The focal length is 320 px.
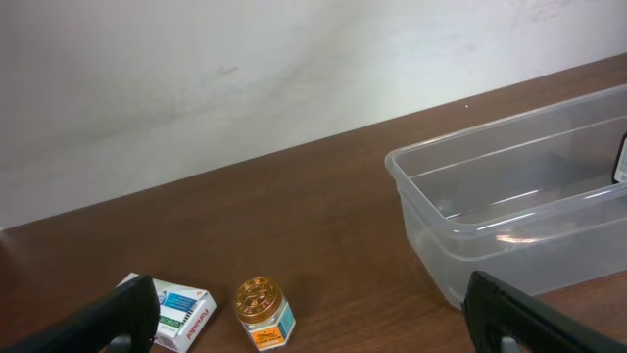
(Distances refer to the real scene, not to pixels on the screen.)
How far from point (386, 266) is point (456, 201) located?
10.6 centimetres

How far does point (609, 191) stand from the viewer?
0.199 meters

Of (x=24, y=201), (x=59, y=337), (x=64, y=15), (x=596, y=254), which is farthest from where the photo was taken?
(x=24, y=201)

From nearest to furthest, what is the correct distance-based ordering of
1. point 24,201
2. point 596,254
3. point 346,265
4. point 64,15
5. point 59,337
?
point 59,337 < point 596,254 < point 346,265 < point 64,15 < point 24,201

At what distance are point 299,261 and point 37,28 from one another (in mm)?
527

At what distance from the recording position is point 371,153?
53.7 cm

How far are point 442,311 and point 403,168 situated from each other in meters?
0.133

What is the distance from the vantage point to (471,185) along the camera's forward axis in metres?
0.340

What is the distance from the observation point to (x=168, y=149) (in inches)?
23.37

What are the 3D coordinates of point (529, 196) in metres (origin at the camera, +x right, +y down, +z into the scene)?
(0.241, 0.021, 0.354)

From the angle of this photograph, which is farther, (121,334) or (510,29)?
(510,29)

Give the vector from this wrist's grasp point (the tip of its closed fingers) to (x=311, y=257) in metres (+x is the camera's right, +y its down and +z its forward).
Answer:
(-0.003, 0.057, 0.266)

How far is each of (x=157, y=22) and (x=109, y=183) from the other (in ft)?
1.027

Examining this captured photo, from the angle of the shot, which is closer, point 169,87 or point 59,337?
point 59,337

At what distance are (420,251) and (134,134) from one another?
20.64 inches

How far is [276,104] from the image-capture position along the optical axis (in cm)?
59.0

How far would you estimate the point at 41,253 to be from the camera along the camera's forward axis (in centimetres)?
50.5

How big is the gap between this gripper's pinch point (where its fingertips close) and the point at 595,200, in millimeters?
209

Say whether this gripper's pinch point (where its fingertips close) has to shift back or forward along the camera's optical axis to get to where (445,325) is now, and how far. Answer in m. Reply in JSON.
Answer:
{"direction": "forward", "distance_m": 0.164}

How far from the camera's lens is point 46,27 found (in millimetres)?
479

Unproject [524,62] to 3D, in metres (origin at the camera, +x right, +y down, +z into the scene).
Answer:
(0.424, -0.233, 0.636)

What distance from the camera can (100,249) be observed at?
473 millimetres

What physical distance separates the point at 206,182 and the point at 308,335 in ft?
1.264

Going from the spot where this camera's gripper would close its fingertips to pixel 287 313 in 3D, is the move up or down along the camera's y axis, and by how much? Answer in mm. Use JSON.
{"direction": "down", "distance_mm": 82}

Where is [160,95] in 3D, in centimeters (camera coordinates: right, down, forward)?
(-26.9, -14.2, 54.9)

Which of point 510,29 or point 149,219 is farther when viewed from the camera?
point 510,29

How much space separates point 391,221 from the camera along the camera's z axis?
1.252 feet
